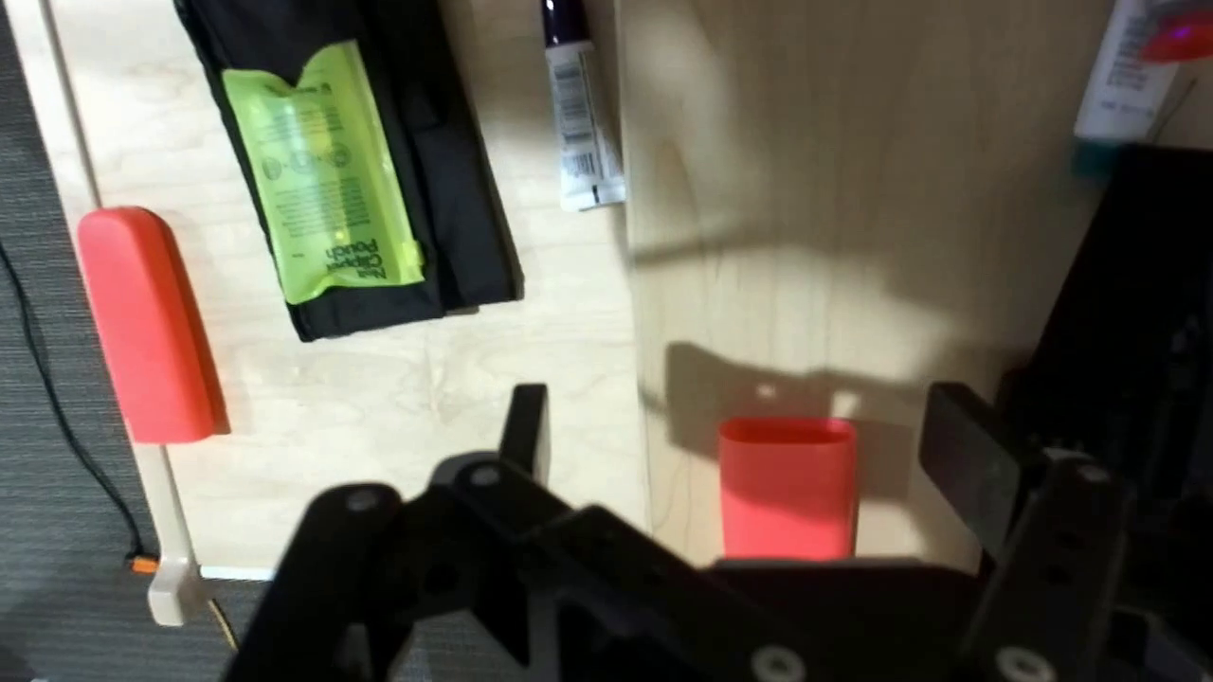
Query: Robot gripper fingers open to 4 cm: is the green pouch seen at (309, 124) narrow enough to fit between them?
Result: no
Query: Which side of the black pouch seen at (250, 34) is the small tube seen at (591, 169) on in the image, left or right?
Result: right
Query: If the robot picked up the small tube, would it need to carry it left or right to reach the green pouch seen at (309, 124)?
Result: left
